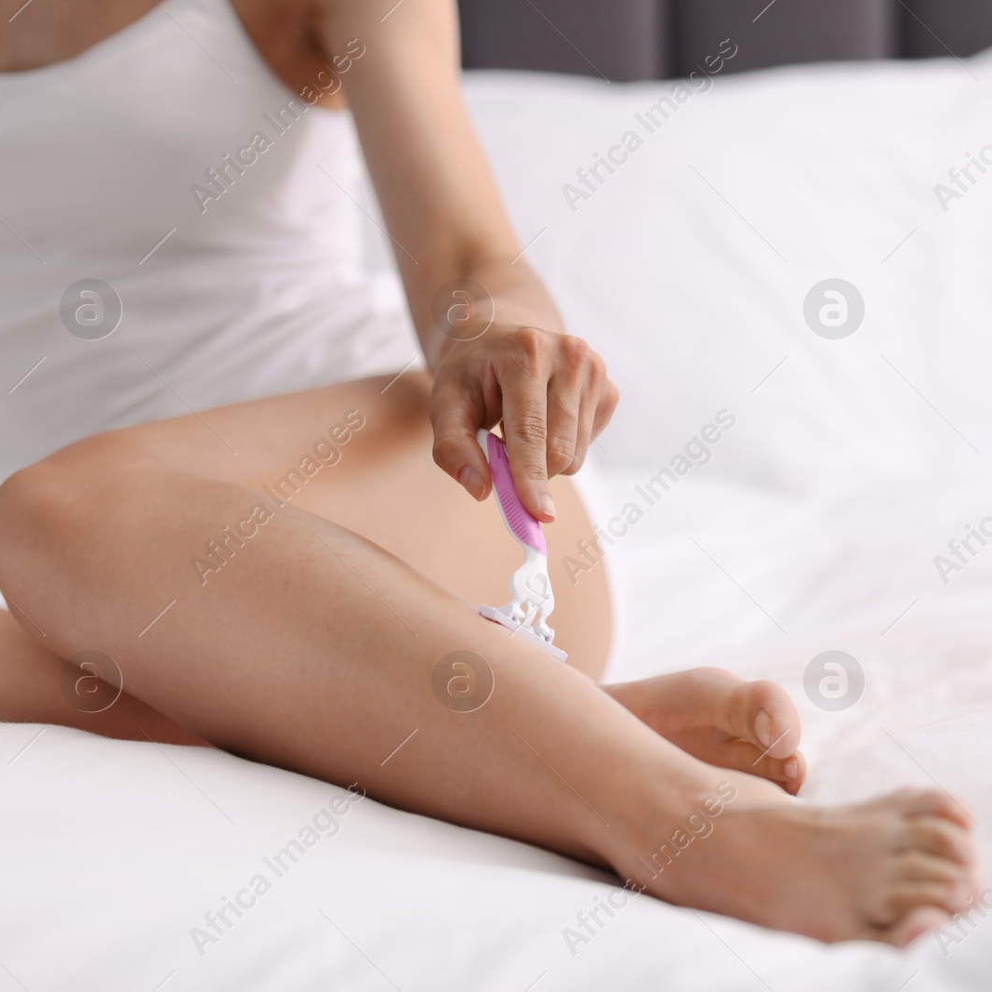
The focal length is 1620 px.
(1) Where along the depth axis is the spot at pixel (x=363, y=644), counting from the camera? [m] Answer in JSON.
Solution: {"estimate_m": 0.726}
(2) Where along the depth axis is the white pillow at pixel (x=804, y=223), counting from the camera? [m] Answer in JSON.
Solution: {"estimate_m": 1.629}
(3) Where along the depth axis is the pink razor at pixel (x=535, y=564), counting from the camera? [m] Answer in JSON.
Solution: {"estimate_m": 0.789}
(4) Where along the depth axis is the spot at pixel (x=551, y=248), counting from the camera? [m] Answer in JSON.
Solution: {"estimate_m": 1.608}
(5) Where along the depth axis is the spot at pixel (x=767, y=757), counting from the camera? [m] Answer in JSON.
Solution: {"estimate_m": 0.779}
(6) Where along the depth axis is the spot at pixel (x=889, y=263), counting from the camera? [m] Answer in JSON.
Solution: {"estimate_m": 1.687}
